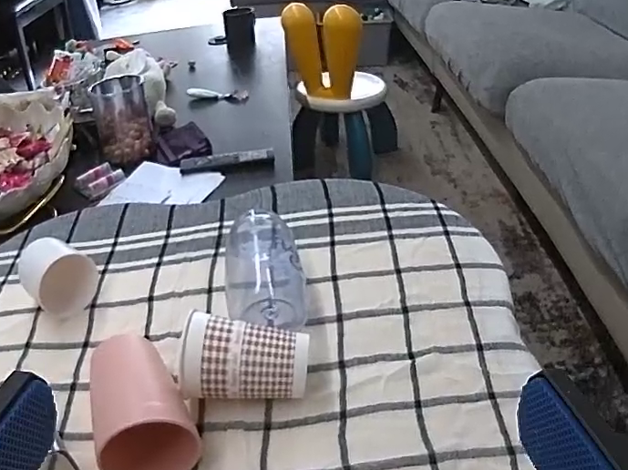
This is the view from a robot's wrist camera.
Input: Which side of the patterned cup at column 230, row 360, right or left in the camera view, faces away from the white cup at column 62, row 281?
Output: right
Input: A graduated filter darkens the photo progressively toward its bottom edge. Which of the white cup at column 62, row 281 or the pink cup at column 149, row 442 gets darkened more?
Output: the pink cup
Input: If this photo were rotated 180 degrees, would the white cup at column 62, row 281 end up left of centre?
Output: no
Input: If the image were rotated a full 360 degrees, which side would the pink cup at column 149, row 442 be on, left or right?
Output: left
